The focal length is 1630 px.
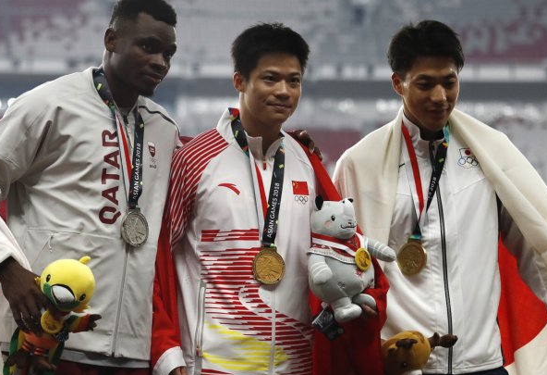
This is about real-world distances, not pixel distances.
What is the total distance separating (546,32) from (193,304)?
3986cm

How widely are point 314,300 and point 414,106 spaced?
797mm

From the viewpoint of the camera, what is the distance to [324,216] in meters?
4.32

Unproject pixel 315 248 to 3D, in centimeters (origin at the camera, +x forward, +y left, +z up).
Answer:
(432, -11, -16)

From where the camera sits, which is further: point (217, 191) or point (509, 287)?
point (509, 287)

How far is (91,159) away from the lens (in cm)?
453

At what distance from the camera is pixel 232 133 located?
15.5 ft

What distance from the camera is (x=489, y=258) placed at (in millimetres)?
4774

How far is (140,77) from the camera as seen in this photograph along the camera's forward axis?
186 inches

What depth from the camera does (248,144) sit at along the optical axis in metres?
4.67

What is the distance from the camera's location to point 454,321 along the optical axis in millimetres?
4628

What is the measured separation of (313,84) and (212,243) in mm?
35733

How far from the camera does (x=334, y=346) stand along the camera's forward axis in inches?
178

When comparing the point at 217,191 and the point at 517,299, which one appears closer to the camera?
the point at 217,191

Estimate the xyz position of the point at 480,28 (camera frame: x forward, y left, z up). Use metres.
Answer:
(42.97, -5.48, 4.20)

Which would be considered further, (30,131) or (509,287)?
(509,287)

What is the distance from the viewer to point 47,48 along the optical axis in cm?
4157

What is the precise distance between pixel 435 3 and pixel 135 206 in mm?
39365

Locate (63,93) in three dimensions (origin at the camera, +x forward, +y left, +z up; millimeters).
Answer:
(4621, 597, 265)

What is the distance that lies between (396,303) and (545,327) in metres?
0.85

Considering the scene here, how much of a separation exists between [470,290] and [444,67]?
0.67 m
